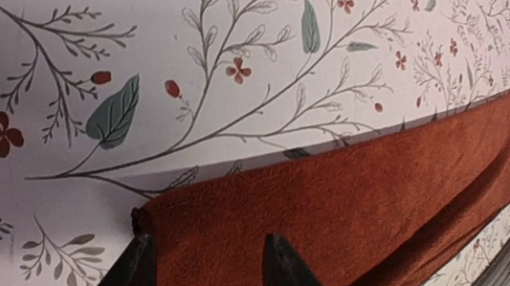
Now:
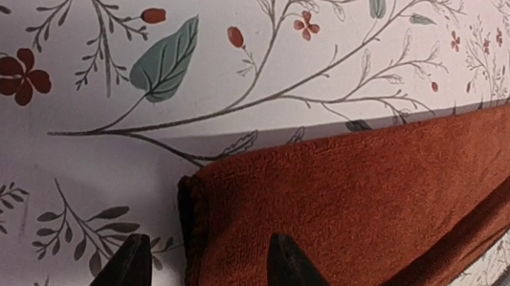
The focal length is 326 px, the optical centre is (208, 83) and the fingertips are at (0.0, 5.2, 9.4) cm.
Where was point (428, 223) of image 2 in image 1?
[382, 233]
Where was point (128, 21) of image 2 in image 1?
[81, 84]
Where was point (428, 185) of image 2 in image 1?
[377, 198]
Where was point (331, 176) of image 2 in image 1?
[269, 200]
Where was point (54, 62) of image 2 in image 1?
[24, 121]
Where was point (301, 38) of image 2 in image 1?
[234, 82]
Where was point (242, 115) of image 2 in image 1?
[183, 154]
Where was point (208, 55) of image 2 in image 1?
[149, 106]
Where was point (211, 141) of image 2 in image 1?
[158, 177]
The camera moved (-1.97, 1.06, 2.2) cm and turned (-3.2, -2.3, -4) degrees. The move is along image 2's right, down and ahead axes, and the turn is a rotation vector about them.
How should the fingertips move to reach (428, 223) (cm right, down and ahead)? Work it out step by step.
In image 1: (382, 233)
Lens distortion: too large to triangulate
Depth: about 15.4 cm
Right of the camera: about 13.3 cm
Down from the camera: about 8.4 cm
Offset = (right, down, depth) - fingertips = (13.3, 8.4, 15.4) - (0.0, 5.2, 9.4) = (13.3, 3.2, 6.0) cm
Between the fingers? no
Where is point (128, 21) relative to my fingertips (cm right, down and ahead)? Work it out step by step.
In image 1: (81, 84)
Lens distortion: small
Without the rotation = (81, 84) rotated by (3.2, 2.3, 4) degrees = (96, 58)
Disparity in y = 58 - 21 = 37 px
Pixels from centre = 58 - 83 = -25 px
Depth = (focal length * move down - pixels from centre * move ahead) / disparity = (326 * 1.06 - (-25) * 2.2) / 37 = (345.56 - (-55)) / 37 = 400.56 / 37 = 10.8 cm
Right of the camera = (x - centre x) * depth / focal length = (128 - 208) * 10.8 / 326 = -2.7 cm
Down from the camera = (y - centre y) * depth / focal length = (21 - 83) * 10.8 / 326 = -2.1 cm
Offset = (right, down, depth) - fingertips = (-2.7, -2.1, 10.8) - (0.0, 5.2, 9.4) = (-2.7, -7.3, 1.4) cm
Between the fingers? no
